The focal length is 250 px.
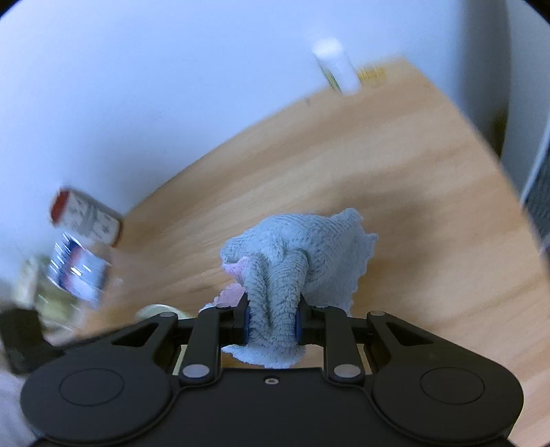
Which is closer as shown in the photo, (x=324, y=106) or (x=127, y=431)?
(x=127, y=431)

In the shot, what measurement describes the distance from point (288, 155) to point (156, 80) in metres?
0.214

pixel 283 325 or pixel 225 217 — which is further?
pixel 225 217

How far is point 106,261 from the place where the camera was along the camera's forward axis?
1.571 ft

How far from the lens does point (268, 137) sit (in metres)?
0.341

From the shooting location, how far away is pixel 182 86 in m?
0.303

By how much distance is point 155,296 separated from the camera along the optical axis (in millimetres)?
338

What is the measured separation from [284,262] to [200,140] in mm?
347

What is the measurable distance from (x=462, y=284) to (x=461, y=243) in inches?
1.34

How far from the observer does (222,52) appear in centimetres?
26.5

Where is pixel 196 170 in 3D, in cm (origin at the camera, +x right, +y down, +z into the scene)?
(-11.7, -10.8, 40.6)

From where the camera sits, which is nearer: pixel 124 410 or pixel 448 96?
pixel 124 410

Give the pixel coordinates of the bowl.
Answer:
[156, 310]

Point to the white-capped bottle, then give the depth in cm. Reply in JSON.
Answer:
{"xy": [335, 65], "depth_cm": 25.4}

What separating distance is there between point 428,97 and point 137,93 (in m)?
0.387

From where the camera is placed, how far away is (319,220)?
0.125 m

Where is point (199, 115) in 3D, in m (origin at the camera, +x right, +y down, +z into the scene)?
(-0.102, -0.181, 0.351)

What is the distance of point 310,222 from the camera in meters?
0.124

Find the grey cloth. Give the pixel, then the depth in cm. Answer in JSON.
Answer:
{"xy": [295, 254], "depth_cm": 11.8}

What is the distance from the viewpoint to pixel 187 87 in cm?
30.5
